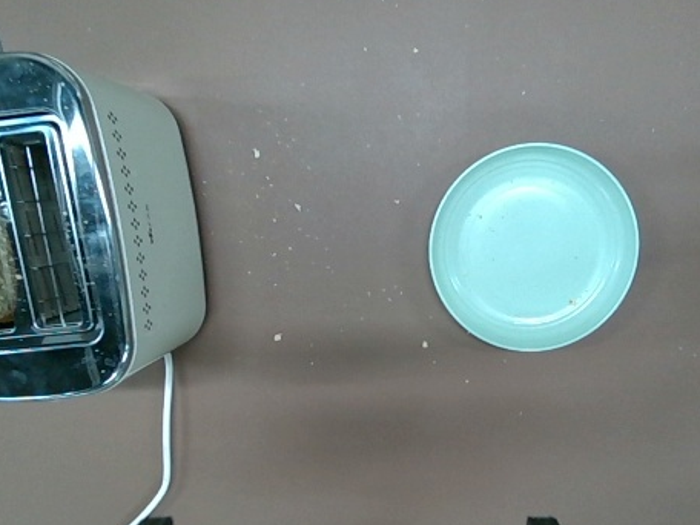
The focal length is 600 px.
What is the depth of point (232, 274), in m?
0.604
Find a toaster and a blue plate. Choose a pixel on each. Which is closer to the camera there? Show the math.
Toaster: at (75, 152), depth: about 41.0 cm
Blue plate: at (533, 237), depth: about 57.9 cm
Comparison: 41.0 < 57.9
Closer: toaster
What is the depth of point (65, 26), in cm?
56.8
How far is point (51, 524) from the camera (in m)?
0.663
